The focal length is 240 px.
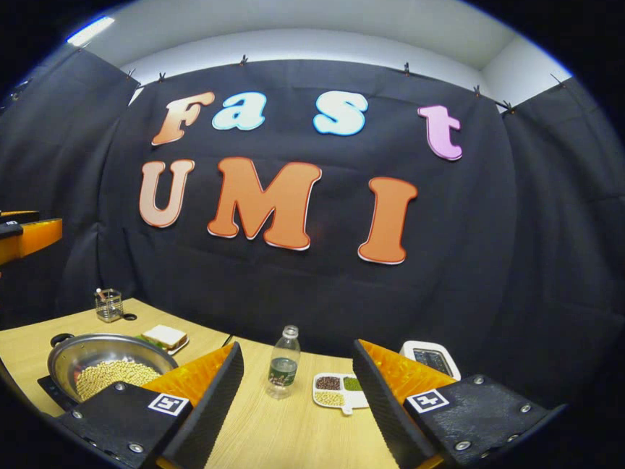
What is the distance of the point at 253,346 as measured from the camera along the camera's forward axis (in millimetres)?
675

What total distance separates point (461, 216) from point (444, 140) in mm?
308

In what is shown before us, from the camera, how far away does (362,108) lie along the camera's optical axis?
26.42 inches

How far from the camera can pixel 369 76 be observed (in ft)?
2.15

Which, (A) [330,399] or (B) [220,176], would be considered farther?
(B) [220,176]

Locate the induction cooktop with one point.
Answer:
(48, 389)

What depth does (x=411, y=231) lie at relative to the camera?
0.72 metres

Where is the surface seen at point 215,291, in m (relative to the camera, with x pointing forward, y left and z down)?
(0.763, 0.351, 0.233)

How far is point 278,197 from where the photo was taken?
0.72 m

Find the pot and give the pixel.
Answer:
(109, 365)

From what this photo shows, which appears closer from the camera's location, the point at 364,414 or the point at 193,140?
the point at 364,414

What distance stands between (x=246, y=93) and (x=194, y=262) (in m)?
0.76

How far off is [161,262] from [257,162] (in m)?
0.58

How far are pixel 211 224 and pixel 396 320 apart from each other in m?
0.76

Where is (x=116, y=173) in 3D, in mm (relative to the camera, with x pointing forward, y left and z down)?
(790, 939, -357)

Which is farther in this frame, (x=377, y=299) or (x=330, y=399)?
(x=377, y=299)

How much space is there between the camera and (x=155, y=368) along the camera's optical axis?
353mm

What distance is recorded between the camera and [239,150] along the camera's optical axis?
73.7cm

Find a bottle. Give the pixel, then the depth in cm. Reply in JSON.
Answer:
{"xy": [283, 372], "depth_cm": 41.4}

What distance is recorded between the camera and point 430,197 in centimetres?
70.0
